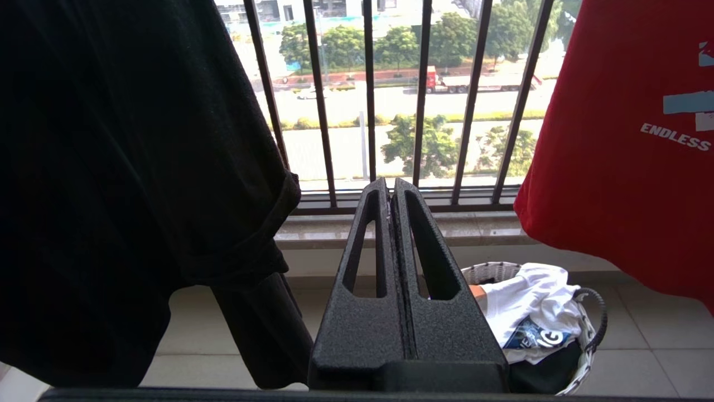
Q1. Estimate the distance between the camera and the point at column 485, row 282. Use cm.
A1. 88.9 cm

Q2. What is the depth value of the point at column 242, row 43 in cm?
A2. 124.5 cm

Q3. what is distance between the point at column 485, row 282 and the point at column 242, row 43
Use cm.
A3. 108.2 cm

